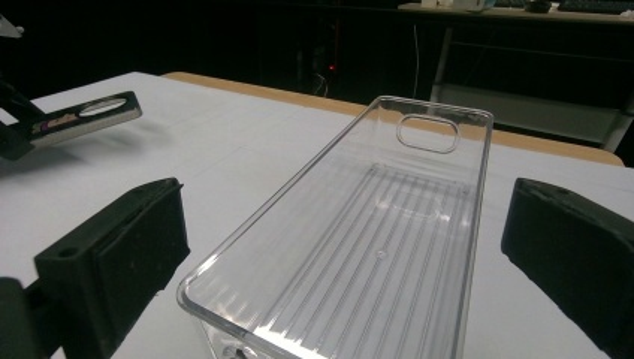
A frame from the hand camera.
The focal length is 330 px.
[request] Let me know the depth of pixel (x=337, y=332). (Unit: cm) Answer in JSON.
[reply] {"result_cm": 18.5}
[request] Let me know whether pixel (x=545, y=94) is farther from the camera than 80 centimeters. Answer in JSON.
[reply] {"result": true}
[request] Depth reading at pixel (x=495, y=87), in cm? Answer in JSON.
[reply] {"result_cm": 153.8}
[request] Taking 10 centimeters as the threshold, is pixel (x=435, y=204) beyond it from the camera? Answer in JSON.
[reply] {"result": true}
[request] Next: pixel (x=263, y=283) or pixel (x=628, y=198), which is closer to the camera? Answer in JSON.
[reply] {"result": "pixel (x=263, y=283)"}
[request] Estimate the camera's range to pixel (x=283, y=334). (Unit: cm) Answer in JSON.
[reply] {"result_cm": 18.4}
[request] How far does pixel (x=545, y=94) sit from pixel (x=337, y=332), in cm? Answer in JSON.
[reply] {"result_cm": 170.4}
